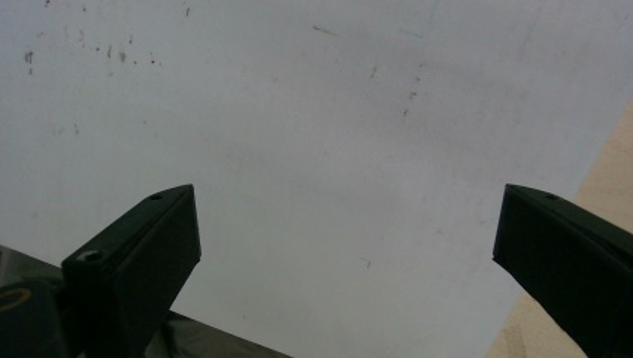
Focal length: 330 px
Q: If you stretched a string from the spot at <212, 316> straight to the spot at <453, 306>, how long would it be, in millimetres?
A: Approximately 184 millimetres.
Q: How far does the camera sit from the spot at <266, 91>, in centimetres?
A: Approximately 21.3 centimetres.
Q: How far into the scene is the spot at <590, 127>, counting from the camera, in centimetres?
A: Approximately 18.9 centimetres.
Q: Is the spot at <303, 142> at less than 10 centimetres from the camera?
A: No.
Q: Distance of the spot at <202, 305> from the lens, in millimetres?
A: Approximately 259 millimetres.
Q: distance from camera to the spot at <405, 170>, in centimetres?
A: Approximately 21.1 centimetres.
